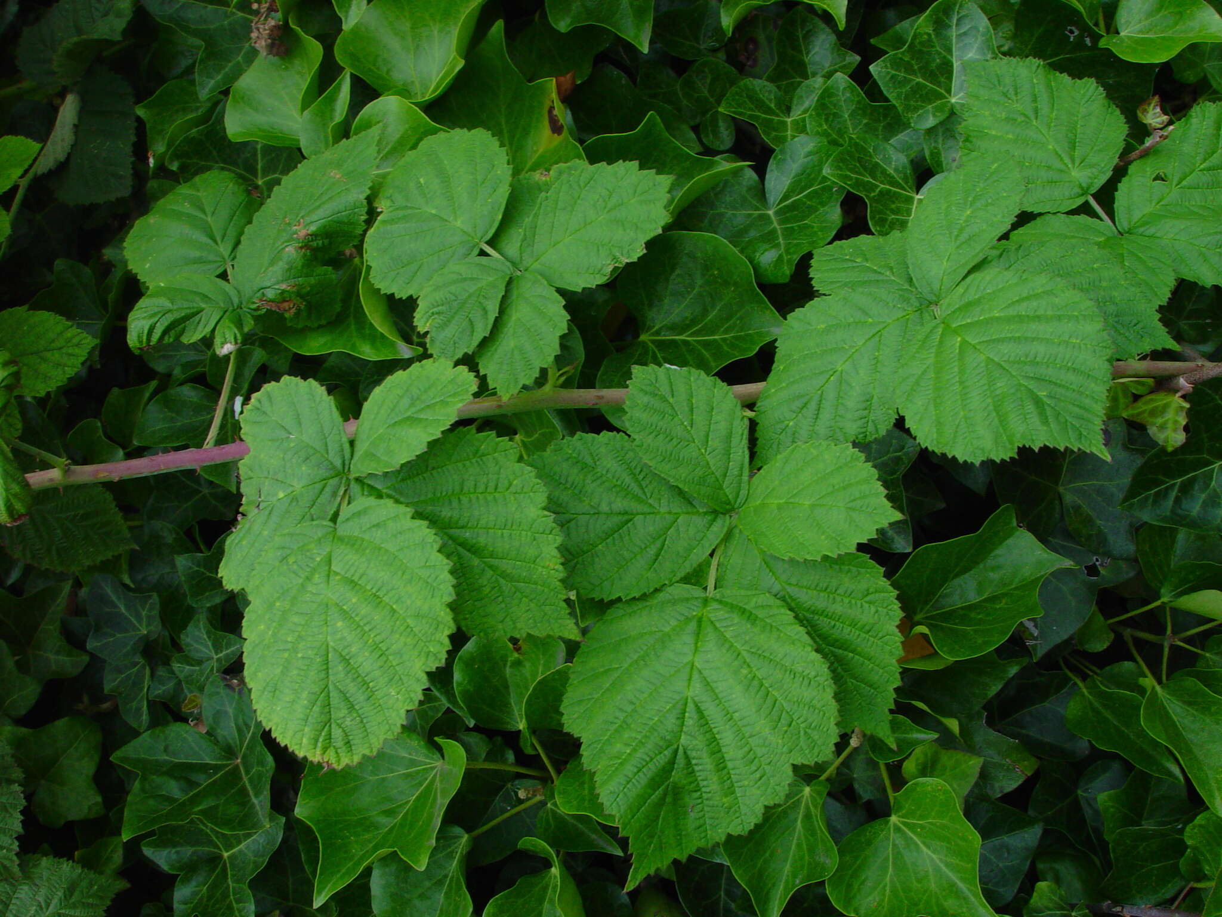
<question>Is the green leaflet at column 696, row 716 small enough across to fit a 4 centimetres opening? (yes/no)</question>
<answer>no</answer>
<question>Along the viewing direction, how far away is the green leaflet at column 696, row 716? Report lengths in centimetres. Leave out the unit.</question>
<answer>26.4</answer>
